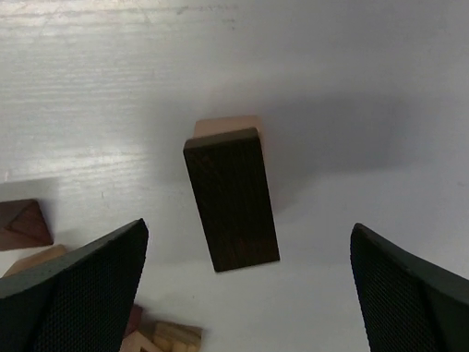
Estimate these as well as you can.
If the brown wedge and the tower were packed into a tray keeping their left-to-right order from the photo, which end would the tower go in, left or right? right
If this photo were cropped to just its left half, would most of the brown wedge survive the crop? yes
